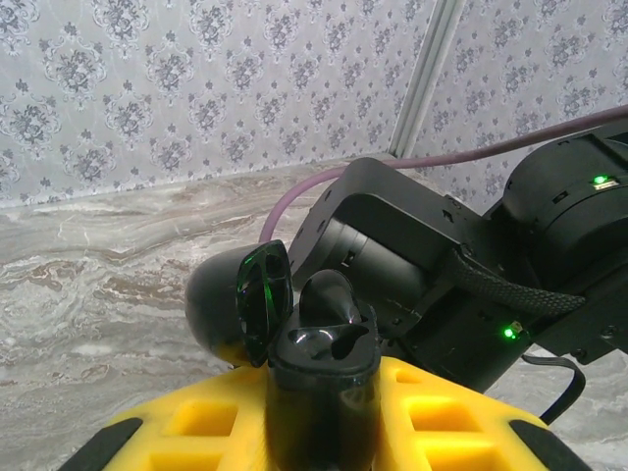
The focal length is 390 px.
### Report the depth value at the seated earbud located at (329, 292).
8.5 centimeters

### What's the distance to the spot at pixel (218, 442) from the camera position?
5.7 centimeters

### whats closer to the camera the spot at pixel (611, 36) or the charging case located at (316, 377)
the charging case located at (316, 377)

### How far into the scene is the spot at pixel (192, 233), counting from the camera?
52.2 centimeters

